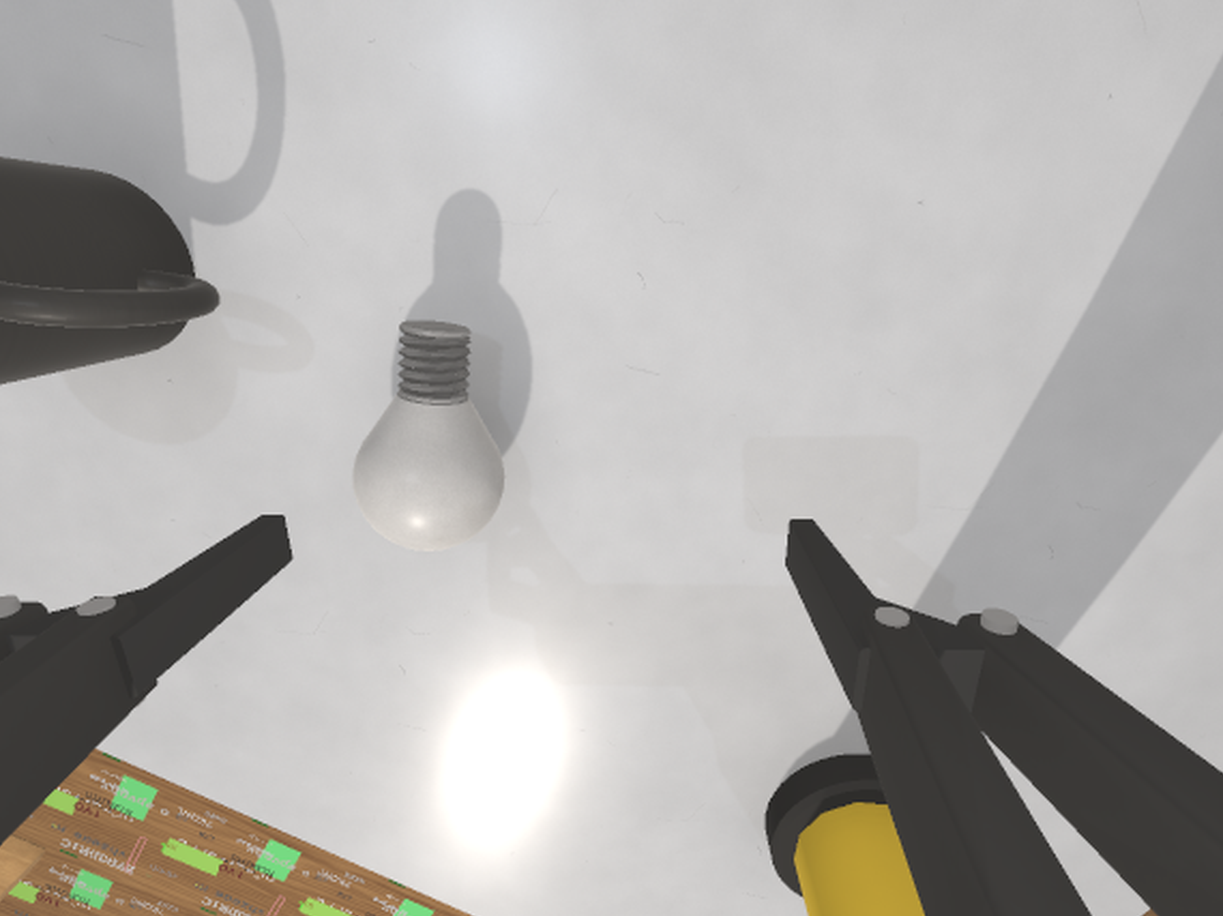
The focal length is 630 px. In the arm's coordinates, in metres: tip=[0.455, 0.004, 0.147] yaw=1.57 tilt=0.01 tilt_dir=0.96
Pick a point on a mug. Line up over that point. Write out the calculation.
Mug: pixel (59, 249)
Spot straight below the gripper: (584, 394)
Offset right in the image: about -0.156 m
Offset up in the image: about 0.059 m
Image right, in the arm's axes = (cos(yaw), sin(yaw)) = (cos(1.57), sin(1.57)) = (0.001, 1.000)
Image up, in the arm's axes = (-sin(yaw), cos(yaw)) = (-1.000, 0.001)
Move = offset right * image right + offset up * image up = -0.156 * (0.001, 1.000) + 0.059 * (-1.000, 0.001) = (-0.059, -0.156) m
New position = tip + move = (0.455, 0.004) + (-0.059, -0.156) = (0.396, -0.152) m
Distance to move = sqrt((-0.059)^2 + (-0.156)^2) = 0.167 m
Lined up before moving (within 0.02 m)? 0.167 >= 0.02, so no
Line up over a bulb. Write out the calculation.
Bulb: pixel (430, 449)
Spot straight below the gripper: (584, 394)
Offset right in the image: about -0.052 m
Offset up in the image: about -0.008 m
Image right, in the arm's axes = (cos(yaw), sin(yaw)) = (cos(1.57), sin(1.57)) = (0.001, 1.000)
Image up, in the arm's axes = (-sin(yaw), cos(yaw)) = (-1.000, 0.001)
Move = offset right * image right + offset up * image up = -0.052 * (0.001, 1.000) + (-0.008) * (-1.000, 0.001) = (0.008, -0.052) m
New position = tip + move = (0.455, 0.004) + (0.008, -0.052) = (0.463, -0.048) m
Distance to move = sqrt(0.008^2 + (-0.052)^2) = 0.053 m
Lined up before moving (within 0.02 m)? 0.053 >= 0.02, so no
